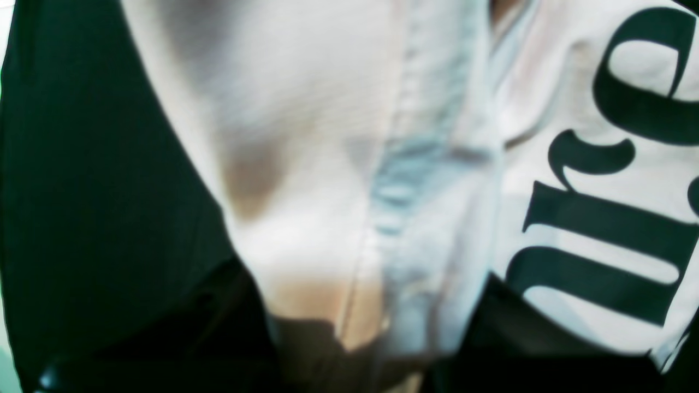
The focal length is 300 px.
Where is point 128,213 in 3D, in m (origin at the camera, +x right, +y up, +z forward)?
(-0.152, -0.009, 0.197)

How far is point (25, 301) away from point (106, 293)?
105 mm

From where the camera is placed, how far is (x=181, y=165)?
0.180 meters

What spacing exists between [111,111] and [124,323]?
0.496 feet

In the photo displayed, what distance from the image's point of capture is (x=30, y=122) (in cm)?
21.2

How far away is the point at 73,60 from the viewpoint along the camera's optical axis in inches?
7.55

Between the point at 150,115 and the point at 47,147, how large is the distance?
0.102 m

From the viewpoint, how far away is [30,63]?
20.3 centimetres

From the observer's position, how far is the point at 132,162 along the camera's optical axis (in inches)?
7.48

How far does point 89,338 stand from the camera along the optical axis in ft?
0.752

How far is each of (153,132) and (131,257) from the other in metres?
0.088

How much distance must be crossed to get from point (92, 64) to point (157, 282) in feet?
0.485

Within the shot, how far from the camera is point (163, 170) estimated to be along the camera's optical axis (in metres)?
0.184

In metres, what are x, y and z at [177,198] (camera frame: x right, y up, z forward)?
(-0.111, 0.000, 0.184)

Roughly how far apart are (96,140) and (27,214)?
4.15 inches

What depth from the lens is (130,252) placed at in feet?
0.663

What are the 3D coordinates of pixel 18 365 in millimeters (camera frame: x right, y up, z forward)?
(-313, -155, 266)

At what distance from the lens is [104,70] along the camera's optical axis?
0.186m
